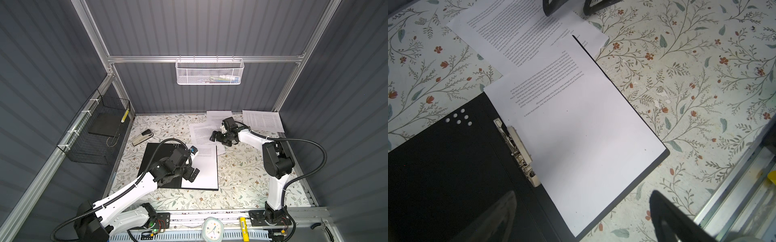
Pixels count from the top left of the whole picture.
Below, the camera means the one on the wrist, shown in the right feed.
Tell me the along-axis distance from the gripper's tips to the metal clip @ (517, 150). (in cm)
13.0 centimetres.
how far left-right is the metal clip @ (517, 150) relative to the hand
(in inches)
Left 4.3 inches.
